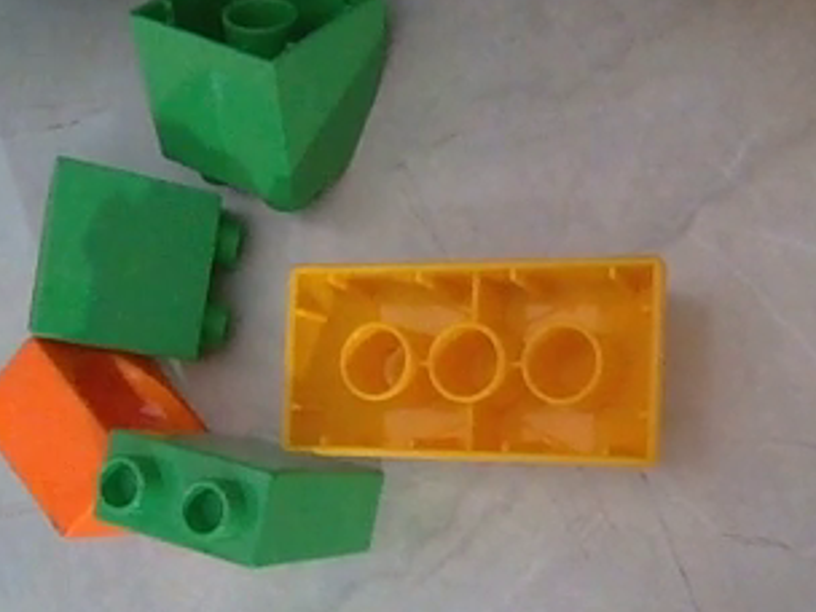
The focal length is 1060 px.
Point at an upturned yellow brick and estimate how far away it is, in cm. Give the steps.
Pixel: (473, 363)
Edges: (473, 264), (473, 457)
Size in pixels = 457 - 264 = 193 px
Physical size ≈ 3.1 cm
Distance from the camera = focal length * physical size / size in pixels = 1060 * 3.1 / 193 = 17.0 cm
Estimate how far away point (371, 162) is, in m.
0.198
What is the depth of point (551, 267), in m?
0.162
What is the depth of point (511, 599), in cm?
18.7
